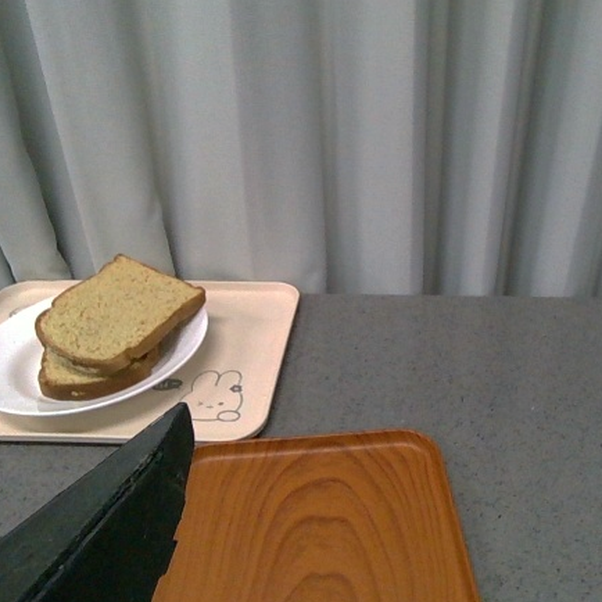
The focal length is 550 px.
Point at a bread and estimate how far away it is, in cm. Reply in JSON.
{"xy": [108, 319], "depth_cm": 52.0}
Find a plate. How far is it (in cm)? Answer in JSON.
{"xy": [4, 362], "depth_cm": 57.2}
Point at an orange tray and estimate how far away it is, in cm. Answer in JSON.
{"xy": [337, 525], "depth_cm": 40.7}
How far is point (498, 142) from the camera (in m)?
0.607
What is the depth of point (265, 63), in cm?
56.2
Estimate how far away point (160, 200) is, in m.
0.662
